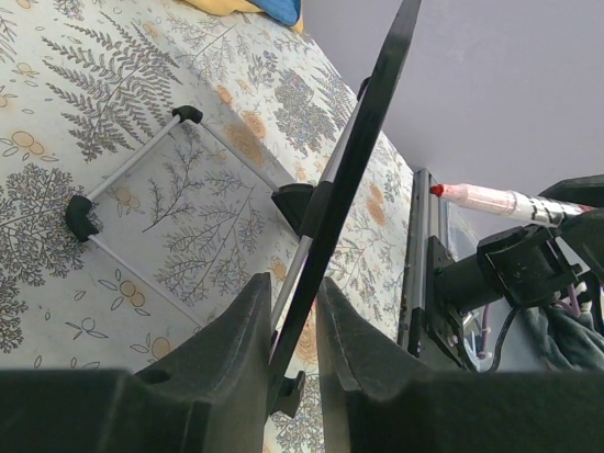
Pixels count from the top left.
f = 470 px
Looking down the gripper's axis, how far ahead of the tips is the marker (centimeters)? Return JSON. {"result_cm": 2.7}
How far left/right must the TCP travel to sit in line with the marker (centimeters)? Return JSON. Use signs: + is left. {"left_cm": -7.2}
